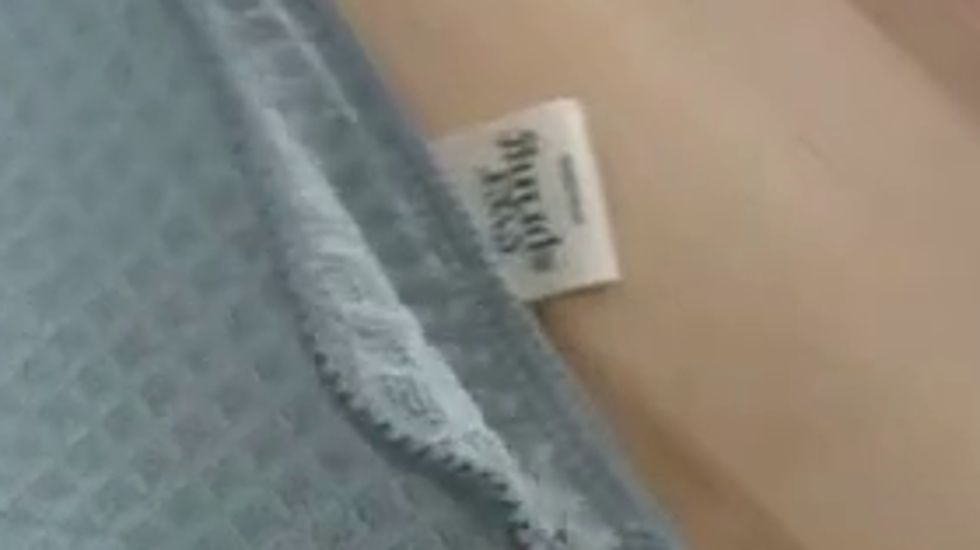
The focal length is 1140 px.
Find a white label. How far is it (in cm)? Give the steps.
Pixel: (537, 197)
Opposite edges: (505, 115), (552, 295)
Size in pixels = √((552 − 505)² + (295 − 115)²) = 186 px
Real size ≈ 2.5 cm
Distance = focal length × real size ÷ size in pixels = 1140 × 2.5 ÷ 186 = 15.3 cm
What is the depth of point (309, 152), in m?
0.151
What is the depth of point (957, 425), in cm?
14.1
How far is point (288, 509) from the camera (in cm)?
14.7
